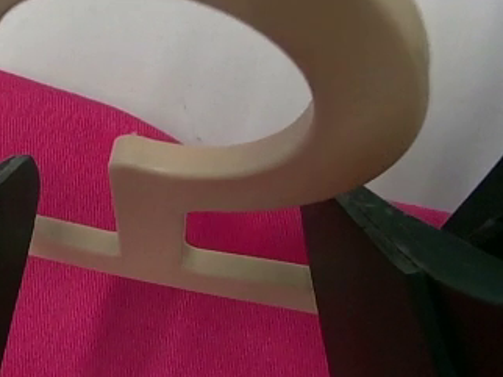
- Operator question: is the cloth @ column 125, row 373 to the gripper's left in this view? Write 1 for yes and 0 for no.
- 1
